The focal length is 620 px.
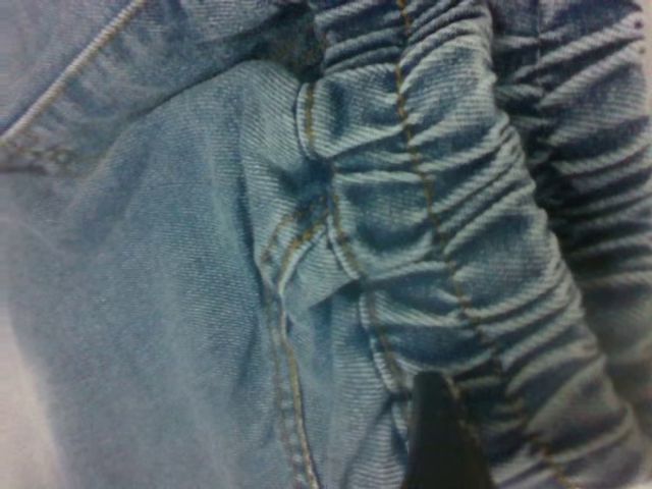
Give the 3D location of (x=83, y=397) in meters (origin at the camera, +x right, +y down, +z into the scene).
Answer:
(-0.124, 0.077, 0.327)

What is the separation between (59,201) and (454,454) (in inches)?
10.63

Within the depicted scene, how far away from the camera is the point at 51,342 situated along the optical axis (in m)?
0.337

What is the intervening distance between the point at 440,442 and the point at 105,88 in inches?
8.66

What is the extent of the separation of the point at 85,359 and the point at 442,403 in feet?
0.844

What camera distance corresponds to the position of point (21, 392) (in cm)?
36.7

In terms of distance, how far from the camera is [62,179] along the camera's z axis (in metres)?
0.312

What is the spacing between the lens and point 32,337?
13.75 inches

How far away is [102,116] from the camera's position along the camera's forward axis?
27.7cm

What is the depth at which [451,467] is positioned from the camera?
0.089m

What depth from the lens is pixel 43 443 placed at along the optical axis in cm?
36.1

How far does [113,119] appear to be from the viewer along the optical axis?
276 millimetres

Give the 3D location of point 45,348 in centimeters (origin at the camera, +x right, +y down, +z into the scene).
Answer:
(-15.1, 5.4, 34.3)

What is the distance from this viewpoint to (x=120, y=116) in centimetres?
27.4

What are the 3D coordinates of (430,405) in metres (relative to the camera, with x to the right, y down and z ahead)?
(0.019, 0.027, 0.108)
